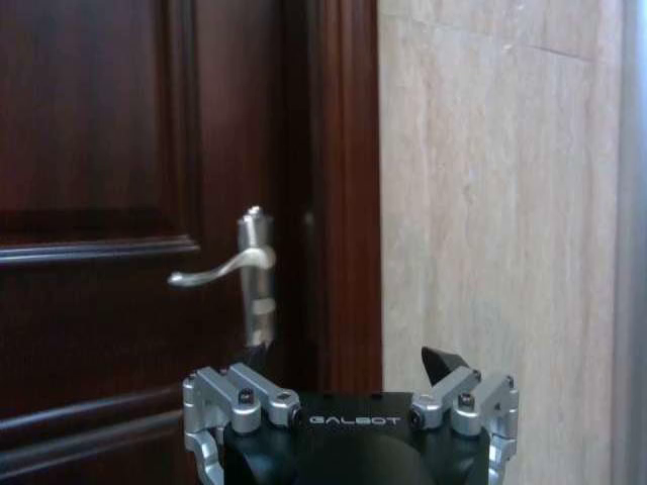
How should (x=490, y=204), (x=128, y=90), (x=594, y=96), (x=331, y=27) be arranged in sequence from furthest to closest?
(x=594, y=96), (x=490, y=204), (x=128, y=90), (x=331, y=27)

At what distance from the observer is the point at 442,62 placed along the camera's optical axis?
43.4 centimetres

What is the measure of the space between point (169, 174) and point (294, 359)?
0.25 metres

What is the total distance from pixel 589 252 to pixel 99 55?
757mm

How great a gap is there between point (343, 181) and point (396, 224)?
0.303 ft

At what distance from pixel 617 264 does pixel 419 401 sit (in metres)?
0.66

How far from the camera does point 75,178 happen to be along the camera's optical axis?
1.268ft

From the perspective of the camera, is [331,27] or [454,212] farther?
[454,212]

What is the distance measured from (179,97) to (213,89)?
4.3 cm

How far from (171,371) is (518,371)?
19.95 inches

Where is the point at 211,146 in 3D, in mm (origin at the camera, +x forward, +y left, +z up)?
(430, 150, 99)

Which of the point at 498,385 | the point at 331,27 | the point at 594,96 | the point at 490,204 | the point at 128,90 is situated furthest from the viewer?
the point at 594,96

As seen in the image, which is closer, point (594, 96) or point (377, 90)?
point (377, 90)

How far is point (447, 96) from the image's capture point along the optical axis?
1.436ft

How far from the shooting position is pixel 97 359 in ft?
1.32

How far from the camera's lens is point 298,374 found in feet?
1.50

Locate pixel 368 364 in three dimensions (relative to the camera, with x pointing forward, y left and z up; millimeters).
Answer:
(388, -50, -104)

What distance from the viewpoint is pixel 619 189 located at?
0.57 m

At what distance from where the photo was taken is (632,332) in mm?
570

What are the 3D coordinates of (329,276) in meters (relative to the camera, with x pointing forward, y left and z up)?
(0.377, -0.003, -0.025)

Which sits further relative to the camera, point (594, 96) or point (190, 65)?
point (594, 96)

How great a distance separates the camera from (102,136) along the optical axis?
0.39m

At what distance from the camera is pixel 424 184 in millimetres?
430
